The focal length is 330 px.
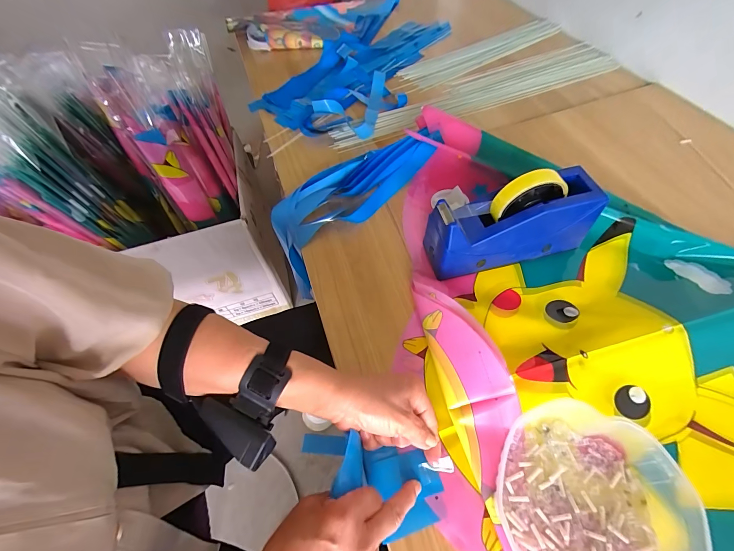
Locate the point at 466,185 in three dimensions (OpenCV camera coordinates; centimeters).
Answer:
(16.4, -14.7, 53.9)

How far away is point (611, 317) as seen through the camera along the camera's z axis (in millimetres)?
386

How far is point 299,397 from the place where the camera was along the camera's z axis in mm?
288

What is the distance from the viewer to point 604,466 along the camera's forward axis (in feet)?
1.029

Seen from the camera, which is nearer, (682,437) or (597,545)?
(597,545)

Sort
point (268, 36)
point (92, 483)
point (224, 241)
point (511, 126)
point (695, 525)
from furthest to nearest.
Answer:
point (268, 36), point (224, 241), point (511, 126), point (695, 525), point (92, 483)

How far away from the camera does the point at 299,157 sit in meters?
0.657

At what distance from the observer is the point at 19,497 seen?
0.171m

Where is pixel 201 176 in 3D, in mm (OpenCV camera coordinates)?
(-372, -222, 737)

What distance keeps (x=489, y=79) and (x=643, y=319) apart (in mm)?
598

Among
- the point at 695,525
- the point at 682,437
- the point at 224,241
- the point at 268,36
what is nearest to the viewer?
the point at 695,525

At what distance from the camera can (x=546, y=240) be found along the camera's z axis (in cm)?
41.7

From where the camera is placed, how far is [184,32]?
0.762 meters

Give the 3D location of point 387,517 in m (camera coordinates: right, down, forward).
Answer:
(0.017, 0.199, 0.269)

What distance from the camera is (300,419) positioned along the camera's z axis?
2.721ft

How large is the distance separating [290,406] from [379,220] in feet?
1.020

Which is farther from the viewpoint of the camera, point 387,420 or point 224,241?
point 224,241

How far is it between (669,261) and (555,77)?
19.52 inches

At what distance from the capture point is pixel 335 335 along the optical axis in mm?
412

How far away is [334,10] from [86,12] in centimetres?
67.4

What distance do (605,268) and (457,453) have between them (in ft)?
1.030

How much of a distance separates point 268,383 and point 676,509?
36.3cm

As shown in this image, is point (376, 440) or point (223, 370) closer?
point (223, 370)
